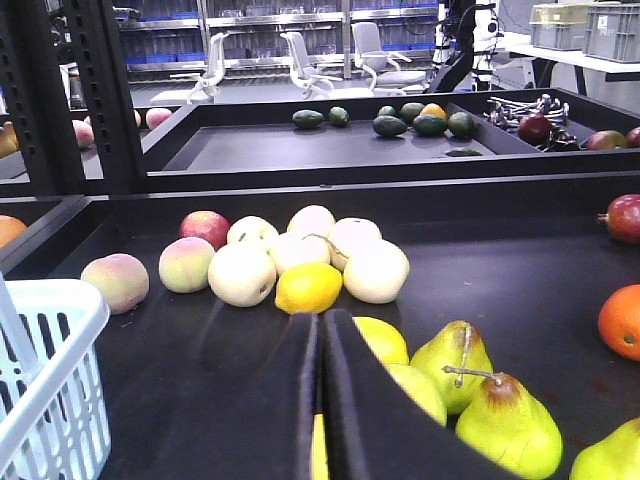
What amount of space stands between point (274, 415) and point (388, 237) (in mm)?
760

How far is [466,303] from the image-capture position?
2.064ft

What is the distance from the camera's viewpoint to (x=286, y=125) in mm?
1600

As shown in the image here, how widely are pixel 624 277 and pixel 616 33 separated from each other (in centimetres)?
194.5

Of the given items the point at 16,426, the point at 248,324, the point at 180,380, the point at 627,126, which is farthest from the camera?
the point at 627,126

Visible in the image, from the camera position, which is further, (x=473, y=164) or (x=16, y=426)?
(x=473, y=164)

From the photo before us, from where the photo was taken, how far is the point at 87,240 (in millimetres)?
785

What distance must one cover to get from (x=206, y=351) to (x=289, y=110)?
1.17m

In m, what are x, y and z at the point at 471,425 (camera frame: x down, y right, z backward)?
(0.156, 0.120, -0.388)

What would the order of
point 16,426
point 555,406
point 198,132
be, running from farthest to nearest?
point 198,132 > point 555,406 > point 16,426

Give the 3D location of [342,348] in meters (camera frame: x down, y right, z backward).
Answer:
(0.024, 0.005, -0.096)

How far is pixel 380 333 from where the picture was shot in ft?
1.60

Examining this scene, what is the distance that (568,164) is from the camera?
935 millimetres

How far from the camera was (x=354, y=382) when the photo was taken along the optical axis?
8.4cm

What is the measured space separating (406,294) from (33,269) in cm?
49.8

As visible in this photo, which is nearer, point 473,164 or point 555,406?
point 555,406

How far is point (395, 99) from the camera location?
1.61 metres

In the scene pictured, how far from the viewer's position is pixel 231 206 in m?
0.85

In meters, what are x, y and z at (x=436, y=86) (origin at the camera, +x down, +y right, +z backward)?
(-0.692, 0.598, -2.487)

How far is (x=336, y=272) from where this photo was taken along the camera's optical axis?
62.9cm

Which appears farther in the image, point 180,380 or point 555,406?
point 180,380

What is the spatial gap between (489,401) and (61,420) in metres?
0.31

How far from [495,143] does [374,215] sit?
54.0 cm
